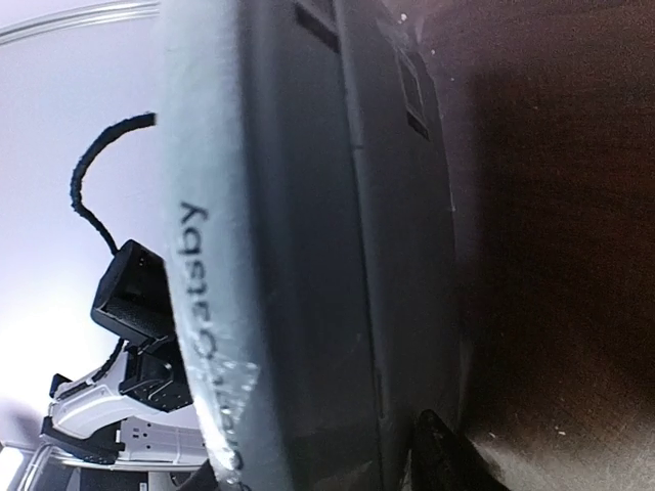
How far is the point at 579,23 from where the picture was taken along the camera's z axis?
0.083 metres

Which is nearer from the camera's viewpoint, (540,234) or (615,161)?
(615,161)

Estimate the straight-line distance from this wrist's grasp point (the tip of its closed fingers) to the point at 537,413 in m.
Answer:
0.092

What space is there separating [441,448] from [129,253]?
8.45 inches

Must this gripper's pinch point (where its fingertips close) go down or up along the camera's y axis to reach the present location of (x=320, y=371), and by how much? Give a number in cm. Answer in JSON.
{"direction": "up", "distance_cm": 3.2}

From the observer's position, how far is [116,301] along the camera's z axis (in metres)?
0.191

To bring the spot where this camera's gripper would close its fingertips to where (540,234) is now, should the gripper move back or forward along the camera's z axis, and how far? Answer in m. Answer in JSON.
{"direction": "forward", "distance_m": 0.028}

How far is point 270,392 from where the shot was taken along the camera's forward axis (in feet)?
0.160

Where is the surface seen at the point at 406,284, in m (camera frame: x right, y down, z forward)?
(0.020, 0.011, 0.090)

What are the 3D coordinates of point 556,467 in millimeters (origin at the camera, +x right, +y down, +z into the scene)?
(93, 94, 102)

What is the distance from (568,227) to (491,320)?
0.064 meters

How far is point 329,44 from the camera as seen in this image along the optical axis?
6.2cm

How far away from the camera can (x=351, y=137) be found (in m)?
0.068

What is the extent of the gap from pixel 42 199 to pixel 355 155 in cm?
72.5

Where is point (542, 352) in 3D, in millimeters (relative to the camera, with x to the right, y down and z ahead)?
(86, 45, 119)

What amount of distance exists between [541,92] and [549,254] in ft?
0.208

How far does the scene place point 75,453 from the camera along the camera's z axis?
0.295 metres

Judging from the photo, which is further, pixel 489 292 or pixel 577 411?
pixel 489 292

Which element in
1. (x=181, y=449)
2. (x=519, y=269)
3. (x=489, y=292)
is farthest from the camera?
(x=181, y=449)

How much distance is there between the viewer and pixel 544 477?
10.7 cm

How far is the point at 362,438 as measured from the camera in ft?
0.216

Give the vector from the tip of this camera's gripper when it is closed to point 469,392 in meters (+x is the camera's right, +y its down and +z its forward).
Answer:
(0.073, 0.027, 0.077)

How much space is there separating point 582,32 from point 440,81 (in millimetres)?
99

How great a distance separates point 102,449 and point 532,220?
0.502 metres

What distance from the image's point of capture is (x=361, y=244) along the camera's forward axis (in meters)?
0.069

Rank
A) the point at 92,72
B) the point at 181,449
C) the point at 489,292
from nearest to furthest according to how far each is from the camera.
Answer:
1. the point at 489,292
2. the point at 181,449
3. the point at 92,72
